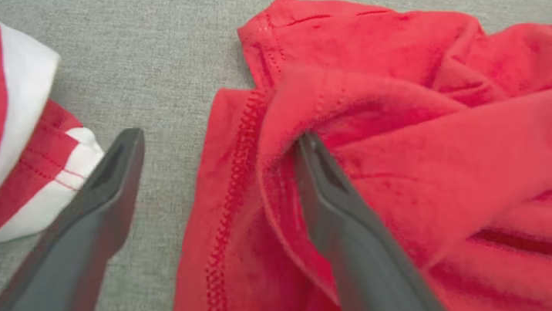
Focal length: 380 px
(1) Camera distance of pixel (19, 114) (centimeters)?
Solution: roughly 10.3 cm
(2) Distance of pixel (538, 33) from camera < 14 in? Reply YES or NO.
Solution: YES
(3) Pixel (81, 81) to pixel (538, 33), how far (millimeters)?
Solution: roughly 222 mm
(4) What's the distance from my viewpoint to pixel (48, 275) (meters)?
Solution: roughly 0.061 m
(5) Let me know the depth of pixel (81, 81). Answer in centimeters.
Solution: roughly 15.7 cm
